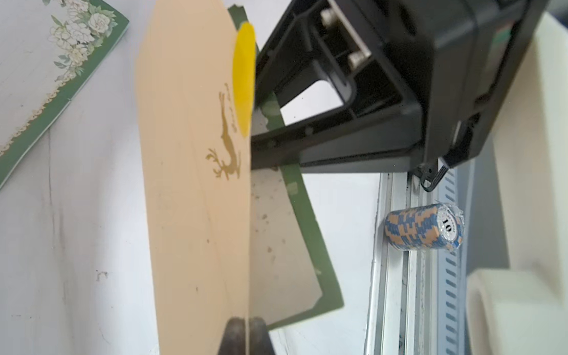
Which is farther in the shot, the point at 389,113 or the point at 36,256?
the point at 36,256

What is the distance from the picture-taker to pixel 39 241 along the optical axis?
211 millimetres

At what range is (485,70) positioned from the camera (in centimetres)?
9.3

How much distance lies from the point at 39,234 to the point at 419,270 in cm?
35.7

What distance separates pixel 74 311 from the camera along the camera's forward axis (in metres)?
0.214

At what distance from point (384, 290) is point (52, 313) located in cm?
28.6

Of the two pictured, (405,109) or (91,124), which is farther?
(91,124)

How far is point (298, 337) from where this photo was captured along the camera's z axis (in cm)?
29.7

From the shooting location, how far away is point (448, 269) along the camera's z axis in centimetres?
41.9

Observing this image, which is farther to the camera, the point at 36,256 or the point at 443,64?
the point at 36,256

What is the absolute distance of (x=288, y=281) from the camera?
116 millimetres

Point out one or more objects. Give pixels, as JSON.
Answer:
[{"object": "tan envelope", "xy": [187, 164]}]

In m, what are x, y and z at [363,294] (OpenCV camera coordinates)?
(0.072, 0.101, 0.345)

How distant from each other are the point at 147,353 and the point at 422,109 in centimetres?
22.4

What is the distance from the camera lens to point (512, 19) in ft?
0.269

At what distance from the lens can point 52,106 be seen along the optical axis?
0.763 ft

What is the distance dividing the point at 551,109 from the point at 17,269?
0.873ft

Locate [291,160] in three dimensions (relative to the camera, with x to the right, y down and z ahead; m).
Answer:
(0.002, -0.006, 0.123)
